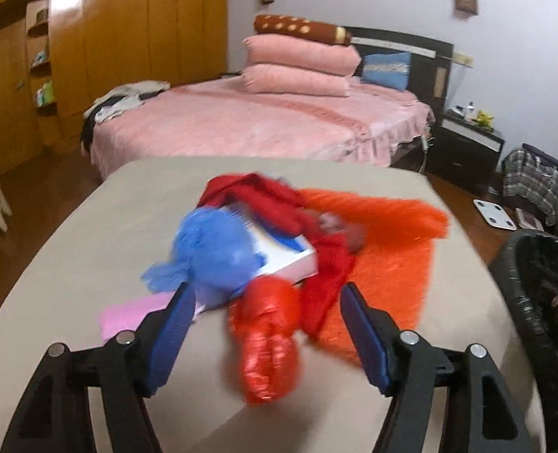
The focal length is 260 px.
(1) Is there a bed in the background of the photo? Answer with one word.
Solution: Yes
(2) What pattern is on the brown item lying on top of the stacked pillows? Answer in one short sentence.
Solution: It is covered with small, light-coloured spots.
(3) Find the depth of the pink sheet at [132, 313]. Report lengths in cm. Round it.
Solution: 17 cm
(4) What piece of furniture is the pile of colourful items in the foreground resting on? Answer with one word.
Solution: Table
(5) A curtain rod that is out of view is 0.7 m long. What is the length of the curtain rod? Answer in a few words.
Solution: 0.7 m
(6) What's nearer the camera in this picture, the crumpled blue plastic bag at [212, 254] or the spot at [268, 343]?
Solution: the spot at [268, 343]
